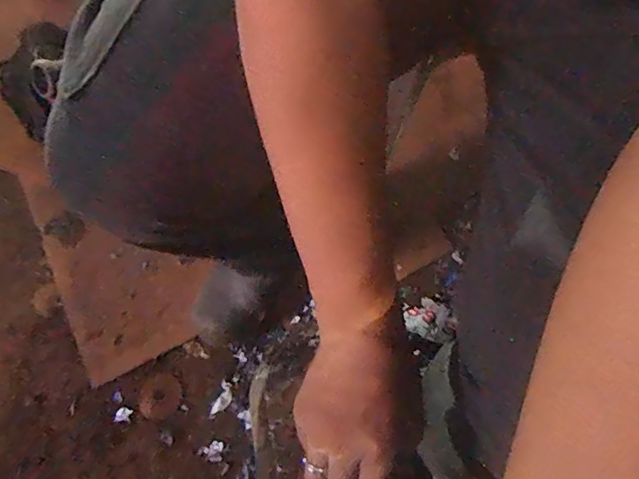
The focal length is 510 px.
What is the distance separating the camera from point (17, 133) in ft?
3.87

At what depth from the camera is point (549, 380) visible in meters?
0.20

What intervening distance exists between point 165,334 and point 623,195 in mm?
737

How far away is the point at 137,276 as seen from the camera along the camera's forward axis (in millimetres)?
844

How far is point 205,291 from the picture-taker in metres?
0.75

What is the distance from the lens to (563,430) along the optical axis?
183 mm

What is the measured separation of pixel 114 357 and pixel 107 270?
0.471ft

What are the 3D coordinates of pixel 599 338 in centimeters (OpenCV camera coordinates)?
(10.6, 3.8, 19.0)

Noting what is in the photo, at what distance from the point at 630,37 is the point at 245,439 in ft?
2.22

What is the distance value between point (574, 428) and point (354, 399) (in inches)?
7.10

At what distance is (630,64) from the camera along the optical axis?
28.4 centimetres

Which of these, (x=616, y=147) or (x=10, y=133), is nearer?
(x=616, y=147)

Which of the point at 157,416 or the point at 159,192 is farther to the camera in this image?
the point at 157,416

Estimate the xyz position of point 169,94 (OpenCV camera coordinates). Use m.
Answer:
(-0.116, -0.113, 0.398)

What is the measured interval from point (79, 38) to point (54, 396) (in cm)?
62.5

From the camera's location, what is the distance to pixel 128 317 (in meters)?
0.83

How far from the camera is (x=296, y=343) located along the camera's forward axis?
0.72 meters

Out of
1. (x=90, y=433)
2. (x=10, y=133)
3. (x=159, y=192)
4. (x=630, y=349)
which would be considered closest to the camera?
(x=630, y=349)

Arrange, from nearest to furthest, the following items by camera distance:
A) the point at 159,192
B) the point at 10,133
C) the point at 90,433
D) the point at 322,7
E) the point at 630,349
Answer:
the point at 630,349 < the point at 322,7 < the point at 159,192 < the point at 90,433 < the point at 10,133

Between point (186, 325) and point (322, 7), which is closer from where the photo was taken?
point (322, 7)

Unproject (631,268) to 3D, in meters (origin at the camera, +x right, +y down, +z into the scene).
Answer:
(0.120, 0.011, 0.192)

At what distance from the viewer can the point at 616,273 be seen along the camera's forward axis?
0.642ft
